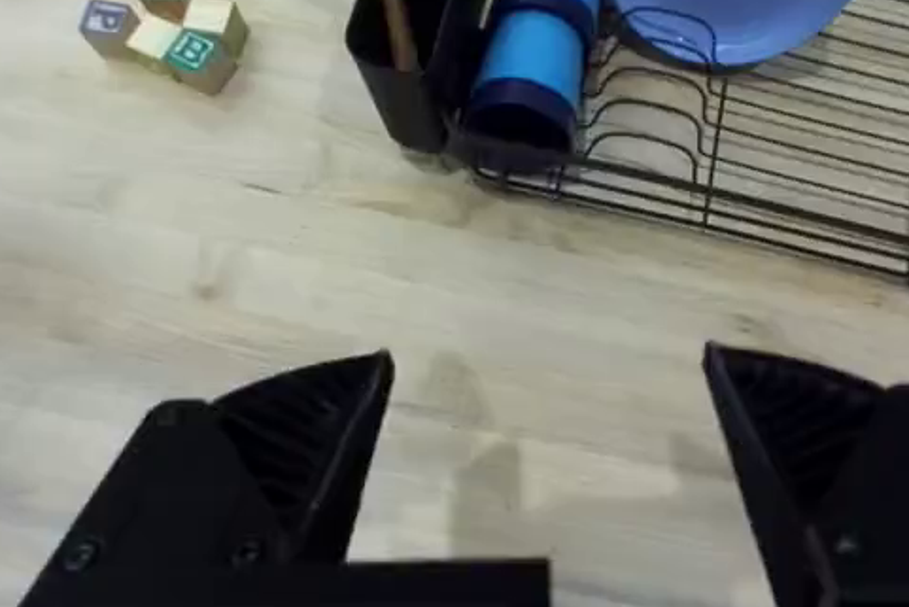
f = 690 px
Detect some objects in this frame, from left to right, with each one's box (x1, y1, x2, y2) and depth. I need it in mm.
wooden letter block: [79, 0, 140, 59], 496 mm
wooden letter block: [127, 15, 183, 78], 496 mm
wooden letter block: [166, 30, 236, 95], 493 mm

